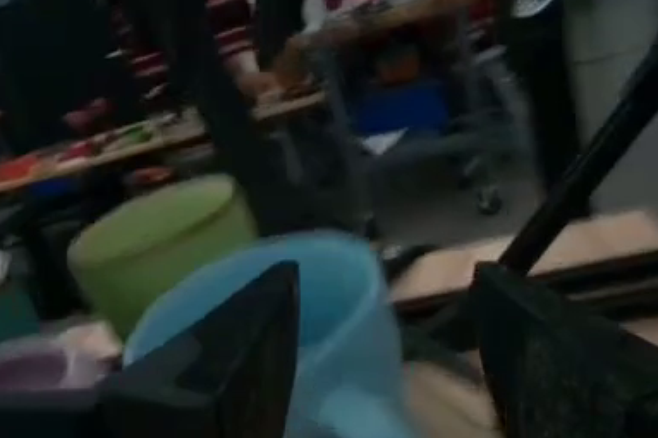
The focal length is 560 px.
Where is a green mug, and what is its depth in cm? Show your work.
Location: (172, 231)
Edges: (88, 296), (235, 185)
Size in pixels = √((235 - 88)² + (296 - 185)²) = 184 px
True size ≈ 8.5 cm
Distance = focal length × true size / size in pixels = 560 × 8.5 / 184 = 25.9 cm
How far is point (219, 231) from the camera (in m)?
0.255
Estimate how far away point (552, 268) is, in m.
0.566
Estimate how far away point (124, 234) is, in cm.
27.1
